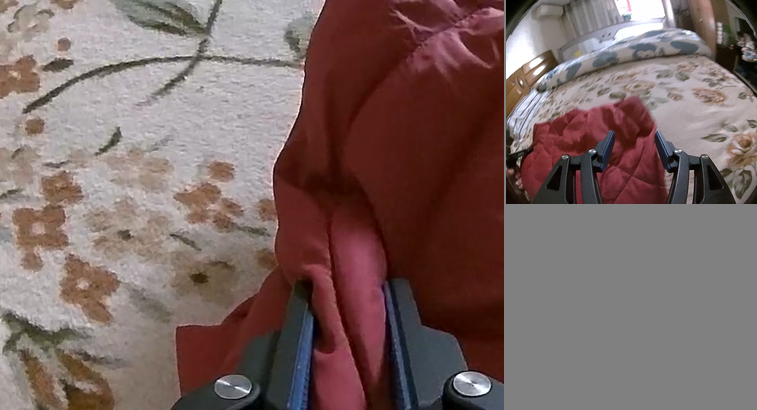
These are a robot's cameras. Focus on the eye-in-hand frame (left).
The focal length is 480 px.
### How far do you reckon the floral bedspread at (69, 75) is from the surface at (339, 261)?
around 0.221m

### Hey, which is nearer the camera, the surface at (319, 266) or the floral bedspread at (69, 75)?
the surface at (319, 266)

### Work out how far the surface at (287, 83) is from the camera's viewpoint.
around 0.245m

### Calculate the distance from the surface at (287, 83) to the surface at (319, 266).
around 0.160m

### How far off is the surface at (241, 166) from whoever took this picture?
around 0.224m

